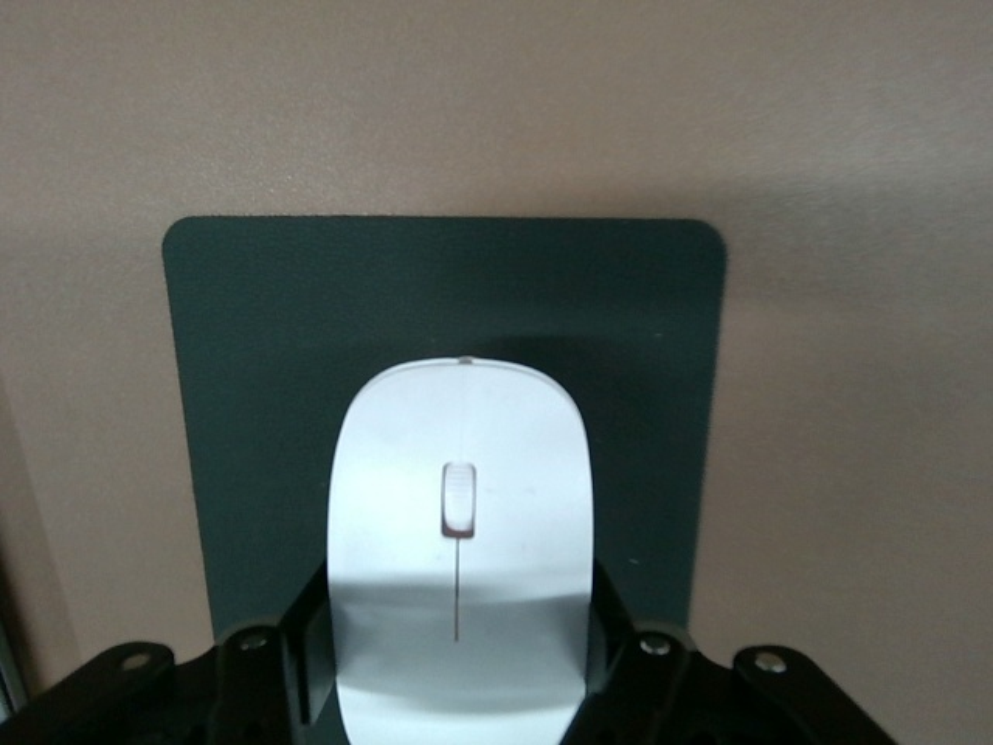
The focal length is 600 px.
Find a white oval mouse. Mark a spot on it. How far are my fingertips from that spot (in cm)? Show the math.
Where the fingertips would meet: at (463, 606), depth ~ 16.4 cm
White oval mouse: at (460, 508), depth ~ 12.4 cm
Ahead = object depth - fingertip depth = 12.4 - 16.4 = -4.0 cm
Right of the fingertips ~ 0.2 cm
Down from the fingertips ~ -3.6 cm
Straight-line distance = sqrt(ahead**2 + right**2 + down**2) = sqrt((-4.0)**2 + 0.2**2 + (-3.6)**2) = 5.4 cm
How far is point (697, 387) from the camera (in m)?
0.18
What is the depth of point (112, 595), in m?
0.20
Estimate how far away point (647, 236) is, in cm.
16.8
